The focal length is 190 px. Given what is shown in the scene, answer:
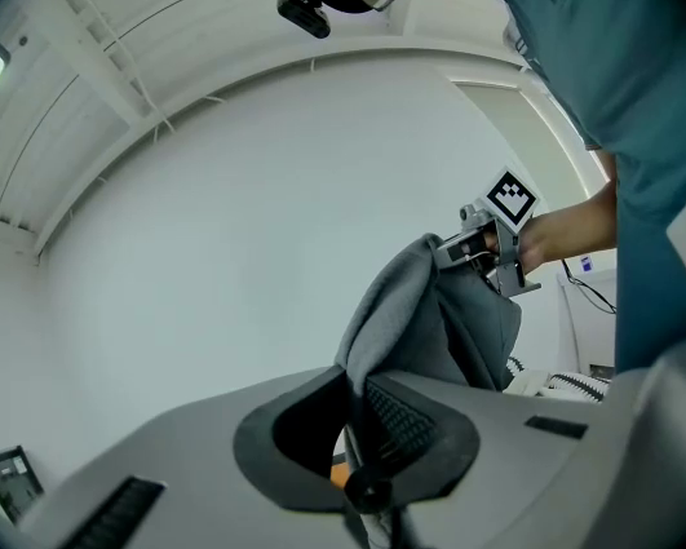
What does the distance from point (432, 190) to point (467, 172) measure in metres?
0.259

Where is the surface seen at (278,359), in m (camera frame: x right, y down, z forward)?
(-0.253, 0.338, 0.719)

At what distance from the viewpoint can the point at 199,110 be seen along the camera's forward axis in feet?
2.623

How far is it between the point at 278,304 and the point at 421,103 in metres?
1.330

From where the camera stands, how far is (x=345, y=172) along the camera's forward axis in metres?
0.800

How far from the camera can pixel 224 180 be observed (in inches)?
30.37

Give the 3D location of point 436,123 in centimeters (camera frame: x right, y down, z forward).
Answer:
(51.9, -83.6, 85.1)

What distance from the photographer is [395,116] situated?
846 millimetres

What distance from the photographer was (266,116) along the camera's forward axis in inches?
32.22

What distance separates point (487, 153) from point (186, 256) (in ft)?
5.394

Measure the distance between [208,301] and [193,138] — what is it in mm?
906

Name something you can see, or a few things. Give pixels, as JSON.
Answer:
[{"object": "cloth", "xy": [425, 309]}]

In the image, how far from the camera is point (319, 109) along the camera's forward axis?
837 millimetres

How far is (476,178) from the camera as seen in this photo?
822 millimetres

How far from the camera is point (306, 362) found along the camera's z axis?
725 mm
